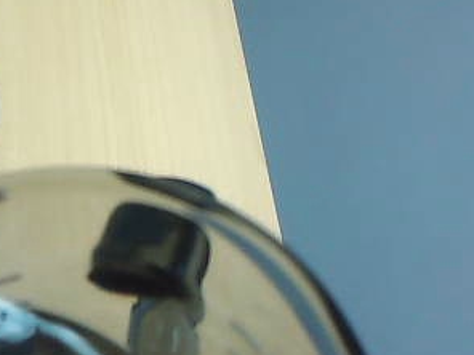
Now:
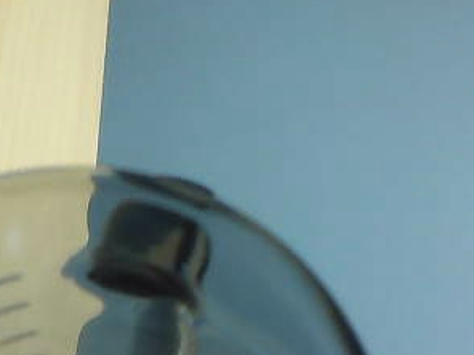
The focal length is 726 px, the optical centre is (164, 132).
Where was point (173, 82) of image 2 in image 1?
[320, 14]
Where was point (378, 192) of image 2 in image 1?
out of view
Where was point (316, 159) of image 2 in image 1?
out of view
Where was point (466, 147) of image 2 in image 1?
out of view
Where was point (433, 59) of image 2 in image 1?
out of view
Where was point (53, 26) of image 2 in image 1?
out of view
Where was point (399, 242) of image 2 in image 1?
out of view
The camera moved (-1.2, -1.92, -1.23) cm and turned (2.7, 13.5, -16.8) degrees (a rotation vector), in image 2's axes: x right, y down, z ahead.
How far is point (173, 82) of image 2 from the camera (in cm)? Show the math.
Same point in image 1: (320, 14)
Lens distortion: small
With the camera's turn undone = (320, 14) rotated by (-2.7, -13.5, 16.8) degrees = (170, 75)
Shift in y = 75 - 82 = -7 px, too small to triangulate
Depth ≈ 206.9 cm
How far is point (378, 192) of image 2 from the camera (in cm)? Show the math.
Same point in image 1: out of view, so can't triangulate
Depth ≈ 165.2 cm
